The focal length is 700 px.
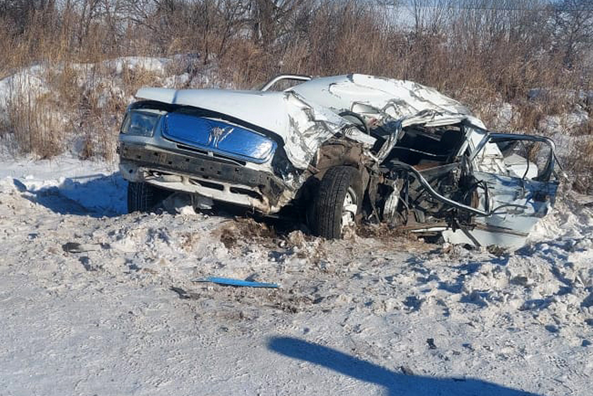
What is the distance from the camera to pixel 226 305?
14.5ft

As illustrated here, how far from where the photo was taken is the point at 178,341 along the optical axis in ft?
12.5

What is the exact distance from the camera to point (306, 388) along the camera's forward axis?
3.34 metres

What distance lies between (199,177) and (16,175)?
449 centimetres

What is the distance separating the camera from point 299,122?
5609 millimetres

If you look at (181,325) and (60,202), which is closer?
(181,325)

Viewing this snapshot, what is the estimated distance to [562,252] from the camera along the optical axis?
18.5 feet

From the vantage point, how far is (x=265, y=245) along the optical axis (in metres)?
5.58

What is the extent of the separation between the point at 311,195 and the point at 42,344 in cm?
265

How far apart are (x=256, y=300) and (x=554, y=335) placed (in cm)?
183

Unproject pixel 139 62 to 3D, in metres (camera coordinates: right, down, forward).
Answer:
(-2.74, -2.36, 12.19)

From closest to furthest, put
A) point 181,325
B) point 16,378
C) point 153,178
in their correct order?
point 16,378
point 181,325
point 153,178

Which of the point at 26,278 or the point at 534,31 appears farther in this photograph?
the point at 534,31

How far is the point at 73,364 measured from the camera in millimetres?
3471

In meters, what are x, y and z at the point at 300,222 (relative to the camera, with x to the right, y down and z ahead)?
(0.03, 0.21, 6.07)

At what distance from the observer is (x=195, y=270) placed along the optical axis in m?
5.05

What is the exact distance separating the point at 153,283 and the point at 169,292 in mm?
226

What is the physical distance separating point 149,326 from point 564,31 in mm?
14970

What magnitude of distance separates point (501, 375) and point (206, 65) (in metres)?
10.5

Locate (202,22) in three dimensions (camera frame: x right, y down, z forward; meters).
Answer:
(-1.92, -3.58, 14.26)

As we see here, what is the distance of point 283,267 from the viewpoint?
516 cm

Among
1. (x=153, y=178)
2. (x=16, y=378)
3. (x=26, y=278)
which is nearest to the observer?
(x=16, y=378)

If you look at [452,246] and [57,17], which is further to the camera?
[57,17]
